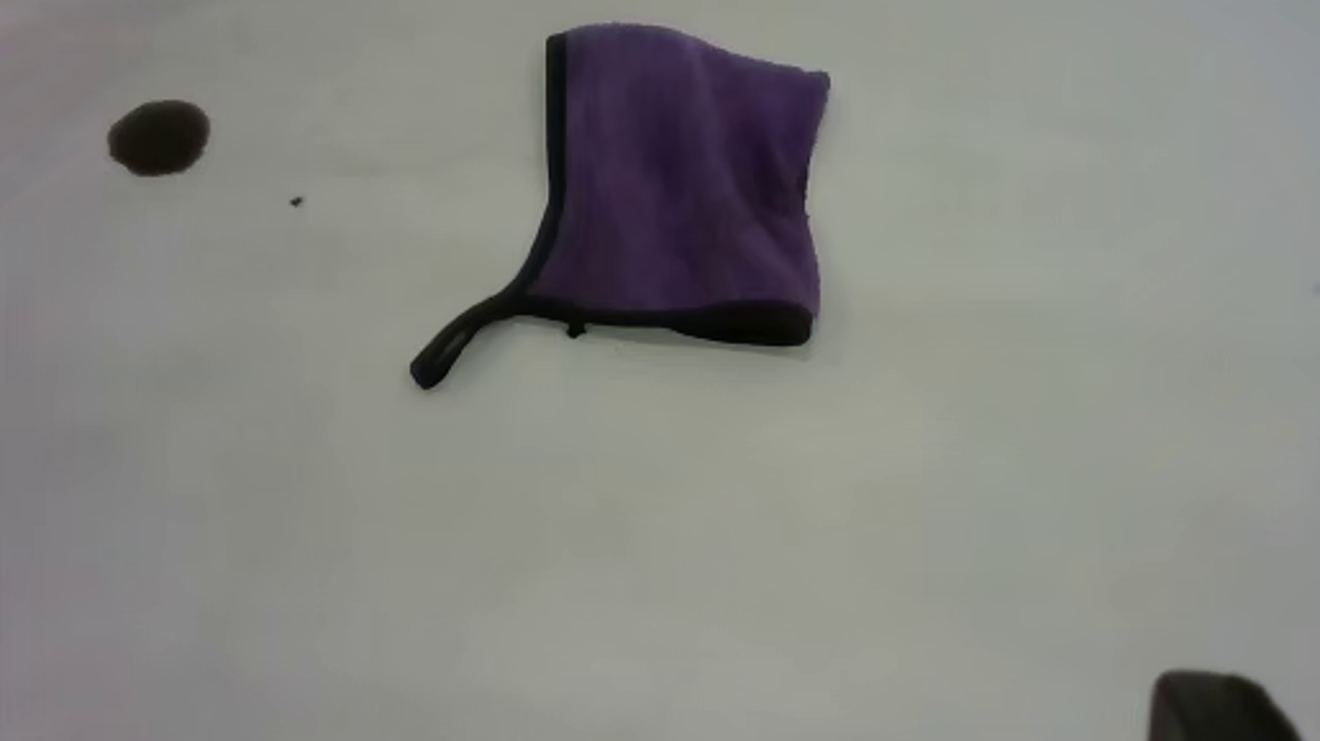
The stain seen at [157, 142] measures 3.6cm across.
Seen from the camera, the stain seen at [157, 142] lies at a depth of 58.5cm.
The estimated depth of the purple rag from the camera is 56.1cm.
